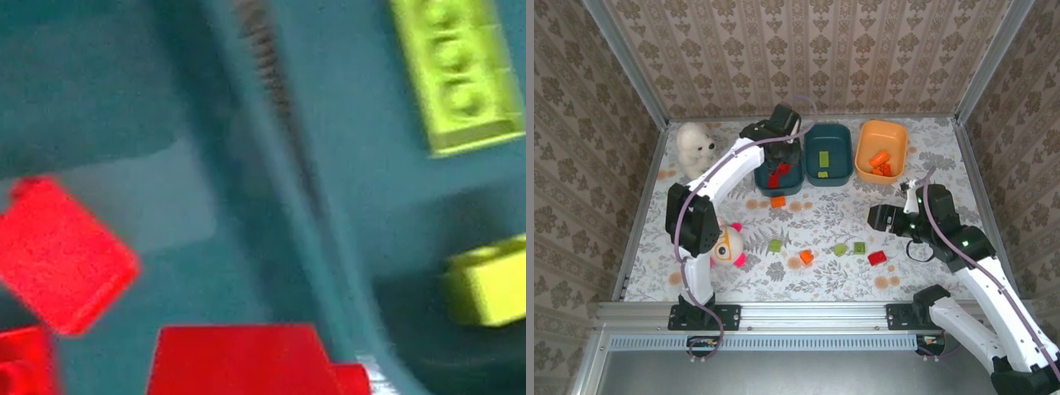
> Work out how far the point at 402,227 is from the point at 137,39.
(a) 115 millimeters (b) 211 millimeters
a
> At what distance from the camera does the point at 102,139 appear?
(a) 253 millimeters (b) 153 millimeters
a
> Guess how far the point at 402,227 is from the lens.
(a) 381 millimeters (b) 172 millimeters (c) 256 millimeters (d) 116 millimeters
c
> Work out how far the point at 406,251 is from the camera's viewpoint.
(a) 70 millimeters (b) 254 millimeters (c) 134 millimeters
b
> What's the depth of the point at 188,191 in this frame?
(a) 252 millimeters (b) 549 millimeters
a
